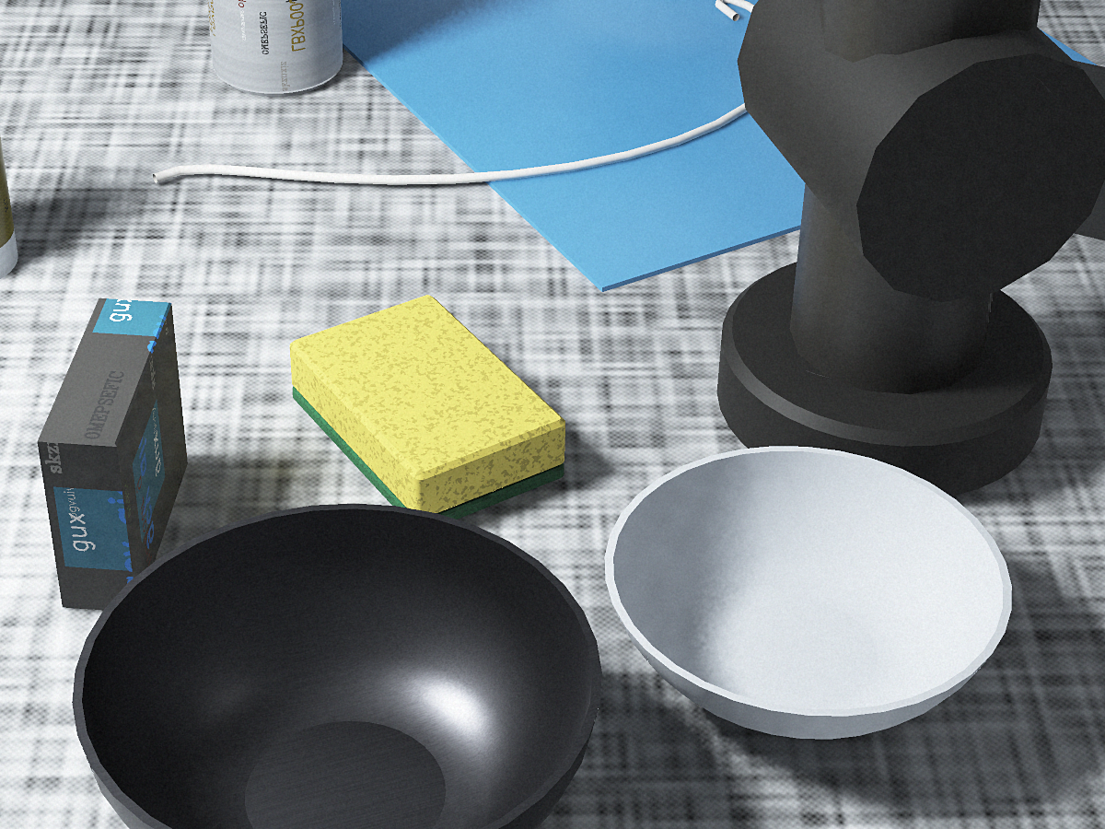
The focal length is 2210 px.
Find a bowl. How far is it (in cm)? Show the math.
Position in the image: (807, 589)
Endpoints: (609, 592), (1011, 592)
Apparent span = 1011 − 609 = 402 px
Real span ≈ 13.8 cm
Depth = focal length × real span / apparent span = 2210 × 13.8 / 402 = 75.9 cm
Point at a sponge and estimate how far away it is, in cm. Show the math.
Position in the image: (427, 410)
Endpoints: (363, 473), (488, 348)
Apparent span = √((488 − 363)² + (473 − 348)²) = 177 px
Real span ≈ 7.3 cm
Depth = focal length × real span / apparent span = 2210 × 7.3 / 177 = 91.1 cm
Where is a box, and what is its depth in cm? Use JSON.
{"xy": [113, 450], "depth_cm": 75.7}
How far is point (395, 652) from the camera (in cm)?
76.8
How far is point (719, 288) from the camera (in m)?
0.979
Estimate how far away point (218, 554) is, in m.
0.751
